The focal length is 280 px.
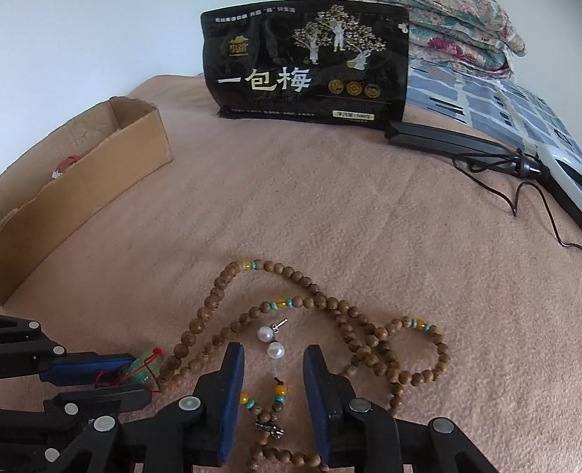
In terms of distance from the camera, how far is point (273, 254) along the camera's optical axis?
0.603ft

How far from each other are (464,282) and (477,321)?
0.096 ft

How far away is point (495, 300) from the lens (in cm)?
15.3

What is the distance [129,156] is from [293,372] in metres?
0.238

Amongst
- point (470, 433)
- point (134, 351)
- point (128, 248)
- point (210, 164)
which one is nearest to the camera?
point (470, 433)

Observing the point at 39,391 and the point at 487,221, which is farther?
the point at 487,221

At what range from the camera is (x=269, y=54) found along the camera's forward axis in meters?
0.276

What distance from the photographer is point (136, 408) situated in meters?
0.111

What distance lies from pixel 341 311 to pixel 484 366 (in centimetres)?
9.6

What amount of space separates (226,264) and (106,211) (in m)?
0.150

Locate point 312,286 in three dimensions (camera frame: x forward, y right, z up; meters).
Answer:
(0.162, 0.013, -0.029)

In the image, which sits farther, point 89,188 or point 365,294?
point 89,188

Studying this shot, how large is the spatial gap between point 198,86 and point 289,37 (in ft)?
0.841

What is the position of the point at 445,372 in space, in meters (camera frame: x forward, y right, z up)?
(0.125, 0.087, -0.070)

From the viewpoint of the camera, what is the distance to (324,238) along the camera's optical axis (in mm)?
192

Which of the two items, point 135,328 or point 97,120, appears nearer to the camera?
point 135,328

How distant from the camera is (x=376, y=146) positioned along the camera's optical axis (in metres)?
0.276

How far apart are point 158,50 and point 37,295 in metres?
0.586

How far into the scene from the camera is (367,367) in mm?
130

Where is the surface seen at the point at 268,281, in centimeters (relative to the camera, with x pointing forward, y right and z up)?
(16.9, -1.3, -2.7)

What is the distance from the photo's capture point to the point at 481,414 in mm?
106

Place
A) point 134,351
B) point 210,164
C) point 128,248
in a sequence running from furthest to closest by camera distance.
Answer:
point 210,164 > point 128,248 > point 134,351

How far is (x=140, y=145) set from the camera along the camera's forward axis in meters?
0.237
